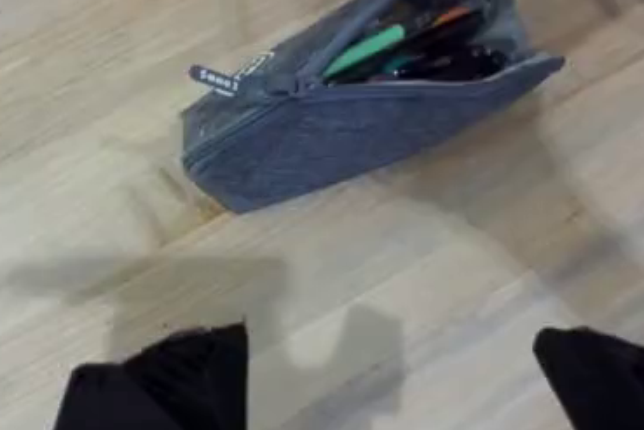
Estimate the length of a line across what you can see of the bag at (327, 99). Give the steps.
Real size ≈ 23.7 cm
Edges: (183, 166), (515, 13)
Size in pixels = √((515 - 183)² + (166 - 13)²) = 366 px
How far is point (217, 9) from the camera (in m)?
0.419
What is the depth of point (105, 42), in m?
0.408
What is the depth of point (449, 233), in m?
0.439
